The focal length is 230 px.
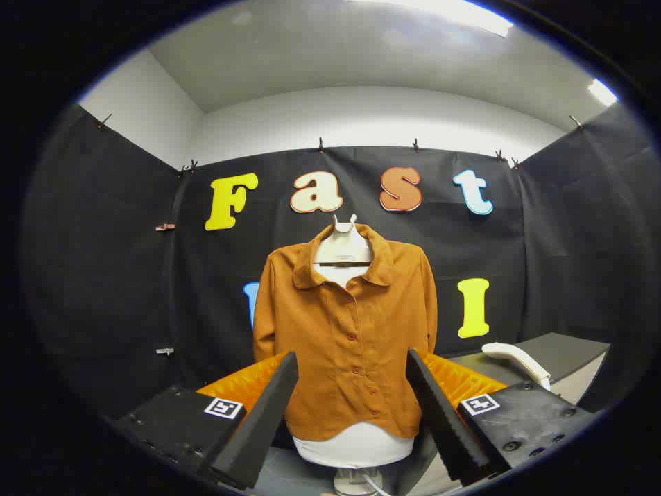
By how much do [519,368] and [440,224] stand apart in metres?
0.79

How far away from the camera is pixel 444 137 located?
125.0 centimetres

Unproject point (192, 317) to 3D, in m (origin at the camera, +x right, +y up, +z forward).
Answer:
(-0.672, -0.366, 0.896)

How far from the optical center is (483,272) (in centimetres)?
90.3

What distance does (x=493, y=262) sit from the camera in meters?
0.91

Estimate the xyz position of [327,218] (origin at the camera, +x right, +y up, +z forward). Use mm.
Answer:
(-13, 145, 980)

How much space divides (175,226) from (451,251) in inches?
54.30

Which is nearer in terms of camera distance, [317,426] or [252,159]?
[317,426]

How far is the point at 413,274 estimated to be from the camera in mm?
495

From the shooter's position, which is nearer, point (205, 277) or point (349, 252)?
point (349, 252)

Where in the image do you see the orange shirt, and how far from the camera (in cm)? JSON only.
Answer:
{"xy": [347, 338], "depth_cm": 45.7}

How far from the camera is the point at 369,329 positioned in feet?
1.50

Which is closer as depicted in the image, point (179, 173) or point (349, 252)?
point (349, 252)

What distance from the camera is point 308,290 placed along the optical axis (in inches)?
19.83

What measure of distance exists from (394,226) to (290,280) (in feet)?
2.02

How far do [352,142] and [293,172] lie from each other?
413 mm

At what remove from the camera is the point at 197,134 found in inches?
56.88

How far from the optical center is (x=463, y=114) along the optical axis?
4.346 feet
